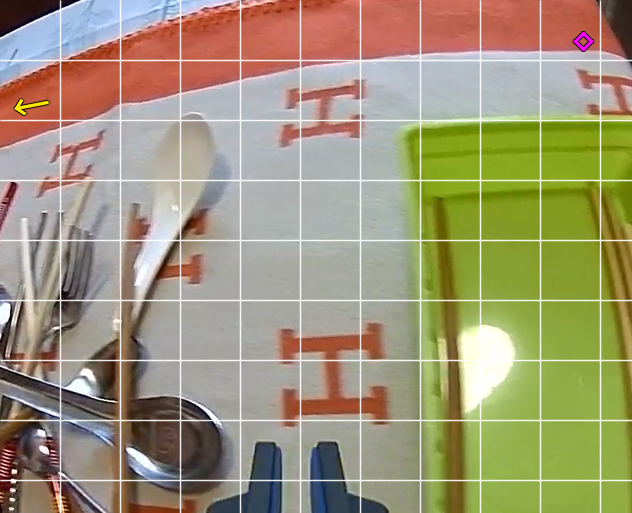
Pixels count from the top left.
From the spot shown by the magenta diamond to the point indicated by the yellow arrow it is 0.437 m.
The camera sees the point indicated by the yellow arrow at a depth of 0.375 m.
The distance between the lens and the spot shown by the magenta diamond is 0.276 m.
